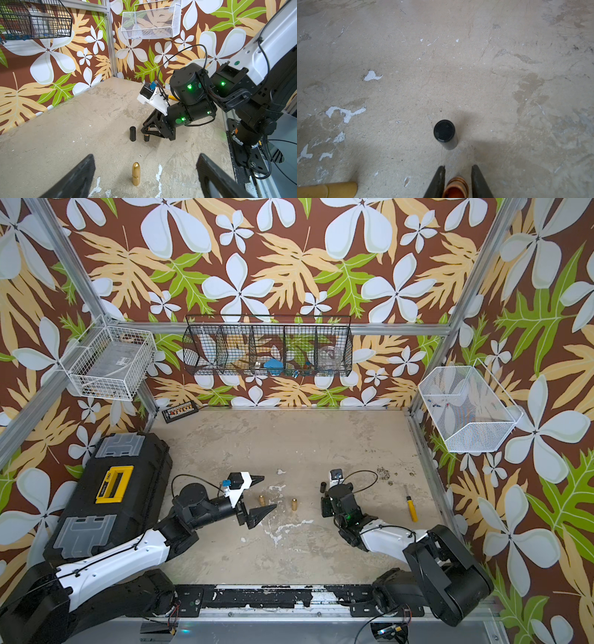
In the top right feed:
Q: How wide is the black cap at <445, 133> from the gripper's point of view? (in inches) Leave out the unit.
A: 0.8
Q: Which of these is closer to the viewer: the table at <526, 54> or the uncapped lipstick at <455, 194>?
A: uncapped lipstick
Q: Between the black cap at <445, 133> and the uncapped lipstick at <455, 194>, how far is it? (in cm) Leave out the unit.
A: 4.3
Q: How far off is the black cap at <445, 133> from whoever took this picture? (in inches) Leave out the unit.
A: 4.2
